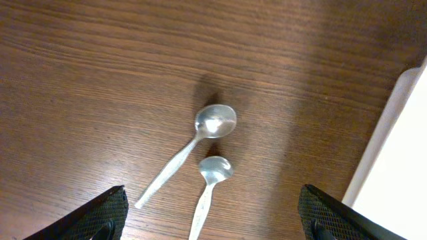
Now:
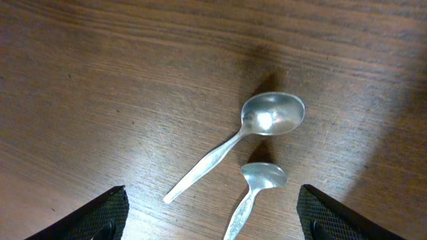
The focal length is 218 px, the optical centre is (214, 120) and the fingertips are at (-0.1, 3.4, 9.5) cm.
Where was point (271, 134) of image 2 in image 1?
[217, 136]
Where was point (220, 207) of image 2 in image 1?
[185, 205]
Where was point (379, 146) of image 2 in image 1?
[290, 139]
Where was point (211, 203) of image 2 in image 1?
[177, 202]
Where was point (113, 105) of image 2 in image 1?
[90, 123]
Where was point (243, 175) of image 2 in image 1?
[201, 173]
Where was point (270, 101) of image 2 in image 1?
[214, 111]
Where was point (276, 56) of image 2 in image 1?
[216, 81]
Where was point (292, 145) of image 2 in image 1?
[234, 144]
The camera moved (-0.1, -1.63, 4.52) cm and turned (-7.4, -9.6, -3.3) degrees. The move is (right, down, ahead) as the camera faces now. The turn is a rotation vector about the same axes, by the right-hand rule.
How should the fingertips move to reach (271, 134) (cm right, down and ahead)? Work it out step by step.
Same point in image 1: (217, 136)
Lens distortion: small
With the camera's turn undone = (217, 136) rotated by (7.4, 9.6, 3.3) degrees = (254, 109)
Parallax in y = 109 - 134 = -25 px
Pixels from centre = 109 - 120 = -11 px
Depth = (focal length × move down - pixels from centre × move ahead) / parallax = (218 × (-1.63) - (-11) × 4.52) / (-25) = (-355.34 - (-49.72)) / (-25) = -305.62 / (-25) = 12.2 cm
Right of the camera = (x - centre x) × depth / focal length = (271 - 214) × 12.2 / 218 = 3.2 cm
Down from the camera = (y - centre y) × depth / focal length = (134 - 120) × 12.2 / 218 = 0.8 cm
From the fingertips = (right, down, depth) - fingertips = (3.2, 0.8, 12.2) - (-0.1, 3.4, 9.5) = (3.3, -2.6, 2.7) cm
Between the fingers? no
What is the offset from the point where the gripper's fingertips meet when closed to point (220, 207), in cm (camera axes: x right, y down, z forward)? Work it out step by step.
Same point in image 1: (185, 205)
Lens distortion: small
With the camera's turn undone = (185, 205) rotated by (7.4, 9.6, 3.3) degrees = (218, 173)
Parallax in y = 173 - 207 = -34 px
Pixels from centre = 173 - 120 = 53 px
Depth = (focal length × move down - pixels from centre × move ahead) / parallax = (218 × (-1.63) - 53 × 4.52) / (-34) = (-355.34 - 239.56) / (-34) = -594.9 / (-34) = 17.5 cm
Right of the camera = (x - centre x) × depth / focal length = (220 - 214) × 17.5 / 218 = 0.5 cm
Down from the camera = (y - centre y) × depth / focal length = (207 - 120) × 17.5 / 218 = 7.0 cm
From the fingertips = (right, down, depth) - fingertips = (0.5, 7.0, 17.5) - (-0.1, 3.4, 9.5) = (0.6, 3.6, 8.0) cm
Between the fingers? no
